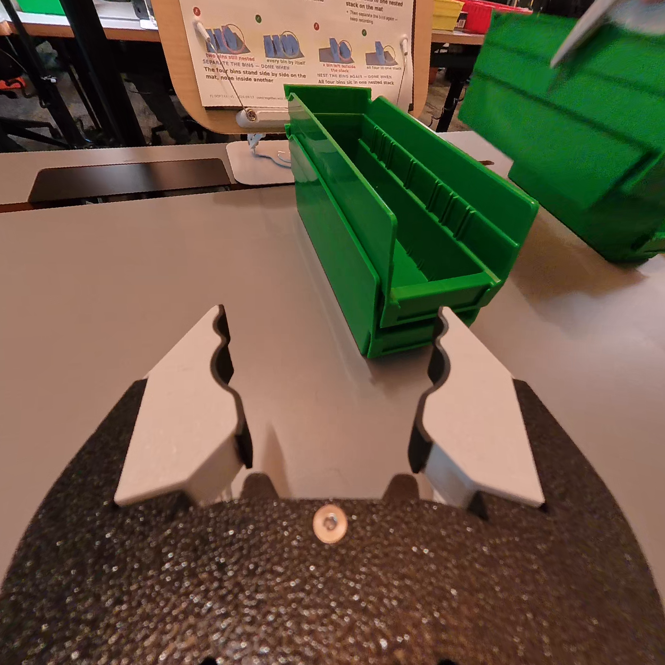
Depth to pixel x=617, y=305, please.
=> 0.347 m.
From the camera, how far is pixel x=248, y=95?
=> 0.327 m.
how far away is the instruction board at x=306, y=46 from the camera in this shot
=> 0.334 m.
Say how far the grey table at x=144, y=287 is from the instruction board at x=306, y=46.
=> 0.341 m.
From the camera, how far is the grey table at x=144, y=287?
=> 0.292 m.
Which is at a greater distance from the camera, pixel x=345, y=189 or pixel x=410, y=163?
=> Pixel x=410, y=163.
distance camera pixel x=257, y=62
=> 0.322 m.
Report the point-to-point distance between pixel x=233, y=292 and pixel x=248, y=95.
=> 0.236 m.
